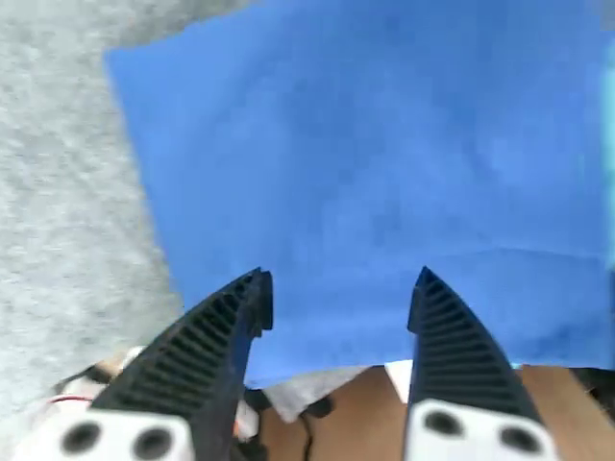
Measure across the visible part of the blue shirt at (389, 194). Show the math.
Physical size ≈ 20.5 cm
Opposite edges: (147, 194), (606, 194)
Size in the image = 606 - 147 = 459 px
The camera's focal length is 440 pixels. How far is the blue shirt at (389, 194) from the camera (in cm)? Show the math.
Distance from the camera = focal length · physical size / size in the image = 440 · 20.5 / 459 = 19.7 cm
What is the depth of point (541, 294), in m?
0.209
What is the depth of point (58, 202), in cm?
21.3
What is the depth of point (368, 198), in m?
0.199
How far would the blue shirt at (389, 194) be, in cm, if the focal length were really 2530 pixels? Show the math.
Distance from the camera = focal length · physical size / size in the image = 2530 · 20.5 / 459 = 113.0 cm
